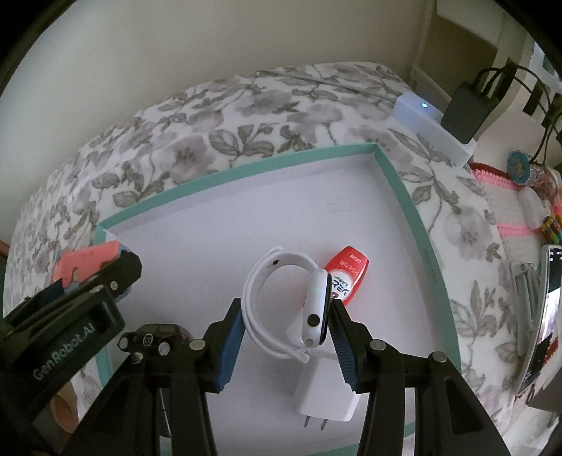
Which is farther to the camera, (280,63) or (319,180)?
(280,63)

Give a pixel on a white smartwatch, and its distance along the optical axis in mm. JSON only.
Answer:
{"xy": [316, 305], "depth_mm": 96}

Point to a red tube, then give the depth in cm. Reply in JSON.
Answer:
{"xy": [346, 272], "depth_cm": 14.1}

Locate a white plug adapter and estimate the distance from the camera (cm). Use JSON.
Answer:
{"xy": [328, 393], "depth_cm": 11.0}

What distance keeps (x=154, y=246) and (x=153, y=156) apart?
129 millimetres

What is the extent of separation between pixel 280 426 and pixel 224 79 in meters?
0.474

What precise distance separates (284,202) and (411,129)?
0.198 m

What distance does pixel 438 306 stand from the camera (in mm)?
132

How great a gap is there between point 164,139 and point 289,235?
236 millimetres

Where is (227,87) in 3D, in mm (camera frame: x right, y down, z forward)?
(-93, -259, 272)

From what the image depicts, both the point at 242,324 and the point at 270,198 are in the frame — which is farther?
the point at 270,198

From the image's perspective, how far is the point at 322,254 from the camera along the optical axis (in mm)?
168

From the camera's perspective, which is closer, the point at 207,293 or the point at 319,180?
the point at 207,293

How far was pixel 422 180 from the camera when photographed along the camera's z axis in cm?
18.7

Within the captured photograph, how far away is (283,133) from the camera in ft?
0.706

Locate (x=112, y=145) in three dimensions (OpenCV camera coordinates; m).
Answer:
(-0.315, -0.186, 0.269)

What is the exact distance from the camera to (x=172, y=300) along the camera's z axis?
0.546ft

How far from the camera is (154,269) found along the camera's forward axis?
177 millimetres

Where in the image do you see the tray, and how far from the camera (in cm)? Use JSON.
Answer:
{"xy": [246, 168], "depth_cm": 17.2}

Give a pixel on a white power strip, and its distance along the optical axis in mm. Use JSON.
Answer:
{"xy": [432, 123], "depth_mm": 183}

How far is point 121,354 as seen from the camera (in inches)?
5.91

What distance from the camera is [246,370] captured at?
14.3 centimetres
